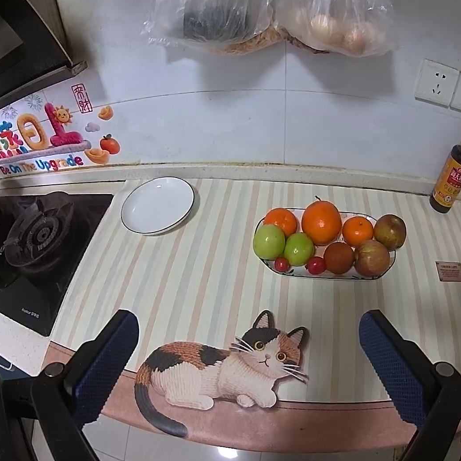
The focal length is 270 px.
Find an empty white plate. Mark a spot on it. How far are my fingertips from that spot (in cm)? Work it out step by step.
Where the fingertips would meet: pixel (246, 302), depth ~ 13.1 cm
Empty white plate: pixel (158, 205), depth ~ 61.1 cm
Ahead = object depth - fingertip depth = 61.1 - 13.1 = 48.0 cm
Right of the fingertips ~ -20.9 cm
Down from the fingertips ~ -9.7 cm
Total distance = sqrt(ahead**2 + right**2 + down**2) = sqrt(48.0**2 + (-20.9)**2 + (-9.7)**2) = 53.2 cm
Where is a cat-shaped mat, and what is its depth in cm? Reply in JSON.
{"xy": [223, 367], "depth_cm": 38.8}
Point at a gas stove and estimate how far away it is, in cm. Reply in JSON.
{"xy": [24, 246], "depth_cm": 53.6}
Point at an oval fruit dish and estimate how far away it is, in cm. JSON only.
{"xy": [329, 275], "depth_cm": 45.9}
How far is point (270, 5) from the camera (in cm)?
29.8
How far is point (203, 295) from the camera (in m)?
0.471
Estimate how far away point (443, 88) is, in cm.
37.5
